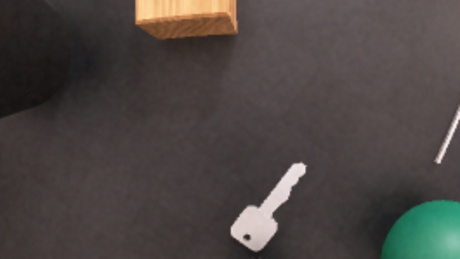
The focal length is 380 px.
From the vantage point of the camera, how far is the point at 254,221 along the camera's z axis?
0.592 ft

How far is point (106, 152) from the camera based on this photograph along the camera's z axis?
7.43 inches

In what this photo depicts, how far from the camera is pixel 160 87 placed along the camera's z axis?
0.184 m

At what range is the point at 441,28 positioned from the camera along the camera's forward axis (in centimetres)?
16.9

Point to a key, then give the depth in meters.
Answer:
(261, 216), 0.180 meters

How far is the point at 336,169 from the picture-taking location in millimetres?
178

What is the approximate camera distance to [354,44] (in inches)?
6.86

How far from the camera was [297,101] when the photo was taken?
0.178 m

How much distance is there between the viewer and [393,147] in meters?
0.175
